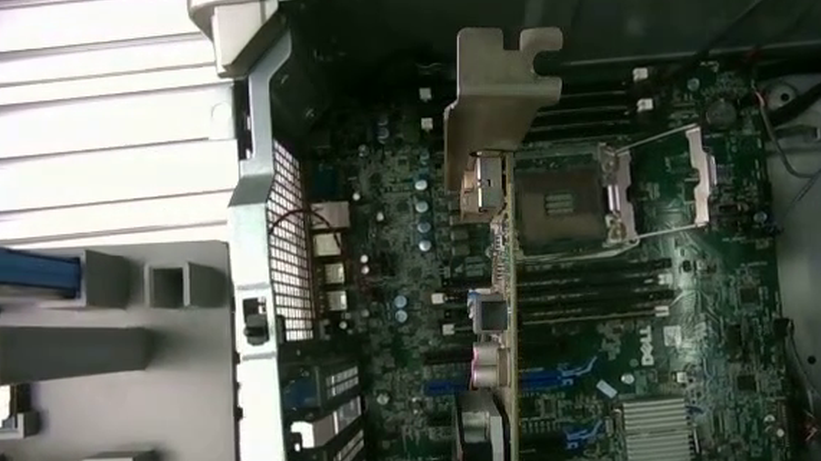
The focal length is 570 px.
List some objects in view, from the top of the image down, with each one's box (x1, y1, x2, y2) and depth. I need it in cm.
- blue plastic part: [520, 369, 562, 383]; 37.9 cm
- blue plastic part: [282, 378, 318, 409]; 27.1 cm
- blue plastic part: [424, 379, 467, 398]; 37.9 cm
- blue plastic part: [565, 419, 605, 450]; 37.5 cm

